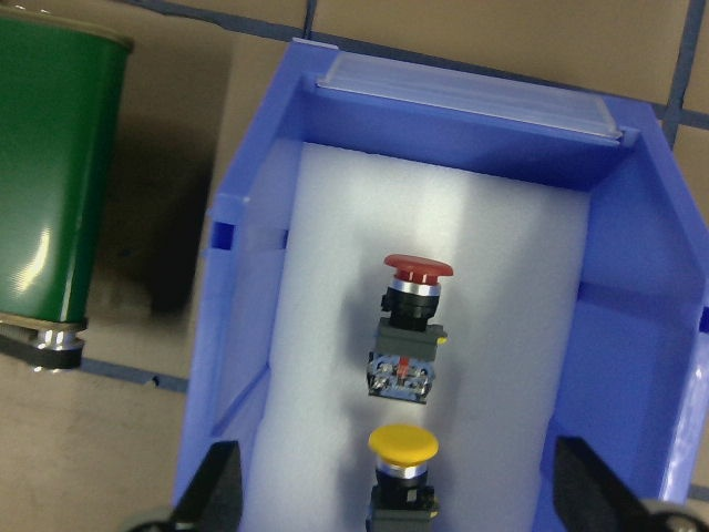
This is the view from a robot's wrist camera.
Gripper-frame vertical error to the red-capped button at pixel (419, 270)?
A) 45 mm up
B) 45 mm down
A
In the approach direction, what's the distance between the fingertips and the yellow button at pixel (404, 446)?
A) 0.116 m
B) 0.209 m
A
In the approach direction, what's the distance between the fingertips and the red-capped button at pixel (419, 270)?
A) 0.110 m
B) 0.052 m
A
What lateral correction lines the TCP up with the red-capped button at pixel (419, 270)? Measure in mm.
19 mm right
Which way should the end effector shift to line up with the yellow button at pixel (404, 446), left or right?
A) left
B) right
B
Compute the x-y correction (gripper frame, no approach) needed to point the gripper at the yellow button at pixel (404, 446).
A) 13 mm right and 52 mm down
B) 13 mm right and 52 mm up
A
